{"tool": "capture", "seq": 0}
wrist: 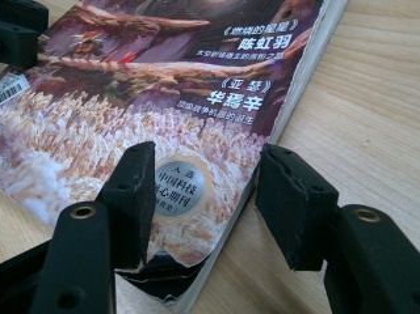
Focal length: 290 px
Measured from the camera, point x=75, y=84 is 15.8 centimetres away.
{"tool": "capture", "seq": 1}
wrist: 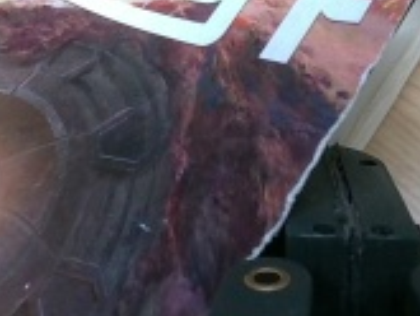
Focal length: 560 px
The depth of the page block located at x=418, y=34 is 13.3 centimetres.
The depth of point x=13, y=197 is 9.8 centimetres.
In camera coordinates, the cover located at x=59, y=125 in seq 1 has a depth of 10.0 centimetres.
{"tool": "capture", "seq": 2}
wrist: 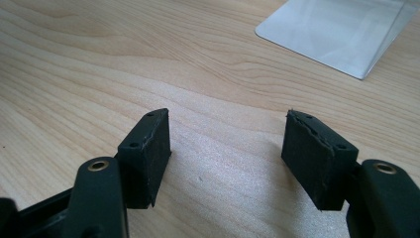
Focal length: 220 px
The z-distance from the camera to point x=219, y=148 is 10.9 centimetres.
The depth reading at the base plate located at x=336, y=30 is 17.1 centimetres.
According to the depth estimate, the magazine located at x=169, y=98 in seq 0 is 12.5 centimetres from the camera.
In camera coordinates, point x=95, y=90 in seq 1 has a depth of 10.1 centimetres.
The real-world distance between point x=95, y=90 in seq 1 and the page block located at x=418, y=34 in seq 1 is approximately 8.1 centimetres.
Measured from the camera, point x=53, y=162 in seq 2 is 10.3 centimetres away.
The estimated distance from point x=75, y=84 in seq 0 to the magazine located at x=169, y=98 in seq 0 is 7.0 centimetres.
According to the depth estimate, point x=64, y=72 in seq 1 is 10.5 centimetres from the camera.
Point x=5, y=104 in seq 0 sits 16.2 centimetres from the camera.
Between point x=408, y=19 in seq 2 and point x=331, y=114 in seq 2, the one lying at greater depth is point x=408, y=19 in seq 2.
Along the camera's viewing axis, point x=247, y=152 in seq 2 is 10.8 centimetres out.
